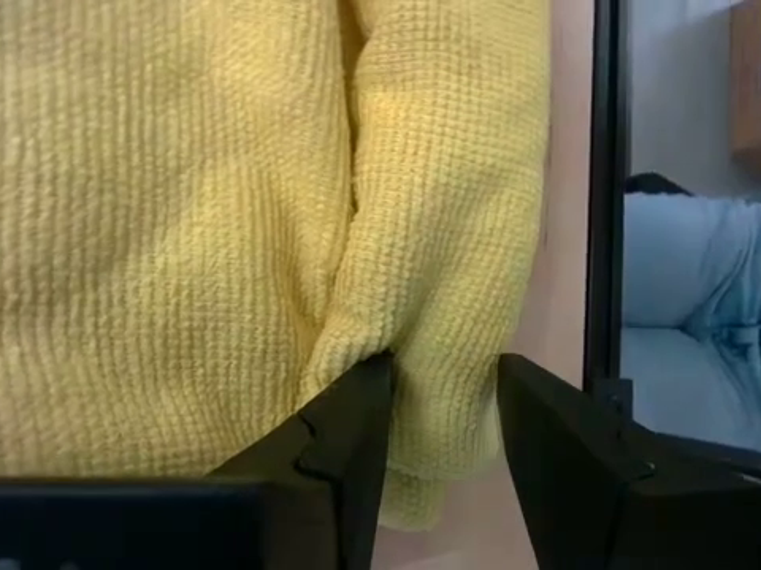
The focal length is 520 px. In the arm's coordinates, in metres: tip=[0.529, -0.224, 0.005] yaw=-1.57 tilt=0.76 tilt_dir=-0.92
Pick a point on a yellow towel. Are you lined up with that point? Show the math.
Yellow towel: at (216, 192)
Spot straight below the gripper: (452, 378)
Offset right in the picture ≈ -0.046 m
Offset up in the picture ≈ 0.036 m
Picture right, in the arm's axes = (cos(yaw), sin(yaw)) = (cos(-1.57), sin(-1.57)) = (0.001, -1.000)
Picture up, in the arm's axes = (-sin(yaw), cos(yaw)) = (1.000, 0.001)
Move = offset right × picture right + offset up × picture up = -0.046 × (0.001, -1.000) + 0.036 × (1.000, 0.001) = (0.036, 0.046) m
Target = tip + move = (0.529, -0.224) + (0.036, 0.046) = (0.565, -0.178) m
Distance to move = √(0.036² + 0.046²) = 0.058 m
Lined up (within 0.02 m)? 0.058 ≥ 0.02, so no
